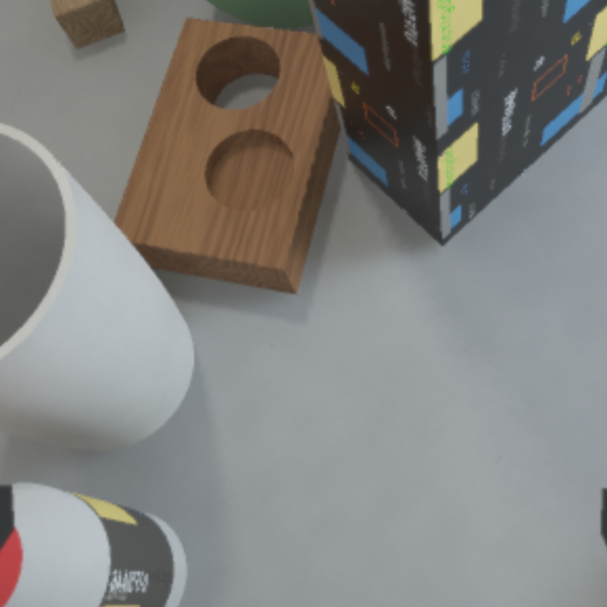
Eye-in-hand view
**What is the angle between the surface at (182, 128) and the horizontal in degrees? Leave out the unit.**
0

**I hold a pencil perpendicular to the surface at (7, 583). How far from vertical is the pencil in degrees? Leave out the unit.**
87

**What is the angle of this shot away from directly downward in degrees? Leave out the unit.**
21

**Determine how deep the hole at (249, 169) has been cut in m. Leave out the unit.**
0.01

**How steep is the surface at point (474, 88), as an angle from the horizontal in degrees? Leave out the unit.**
90

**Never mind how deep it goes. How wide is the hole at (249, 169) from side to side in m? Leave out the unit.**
0.04

